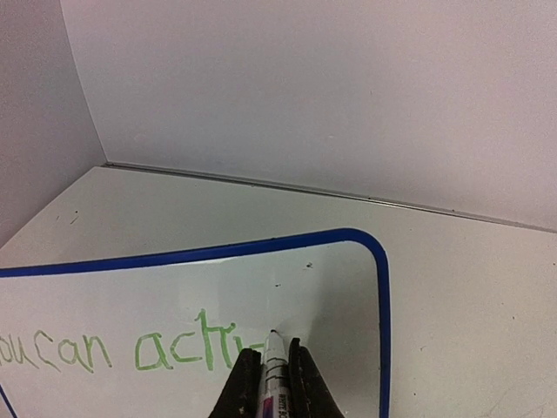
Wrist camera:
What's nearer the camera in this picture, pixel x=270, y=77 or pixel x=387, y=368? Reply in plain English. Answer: Pixel x=387, y=368 is closer to the camera.
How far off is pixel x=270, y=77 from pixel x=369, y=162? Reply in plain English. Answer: My estimate is 0.213 metres.
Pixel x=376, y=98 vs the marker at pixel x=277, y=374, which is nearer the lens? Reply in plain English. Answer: It's the marker at pixel x=277, y=374.
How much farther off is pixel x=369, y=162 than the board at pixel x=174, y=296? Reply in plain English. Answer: by 0.336 metres
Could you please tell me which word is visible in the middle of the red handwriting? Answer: The handwriting is green rather than red, and the word is "can".
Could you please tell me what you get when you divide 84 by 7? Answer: Twelve
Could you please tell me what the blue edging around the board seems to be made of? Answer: Probably plastic
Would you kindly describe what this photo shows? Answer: A dark gripper holds a marker against a white board with a rounded blue border. Green handwriting runs across the board, with part of it hidden by the gripper. Behind the board are a pale surface and plain light walls.
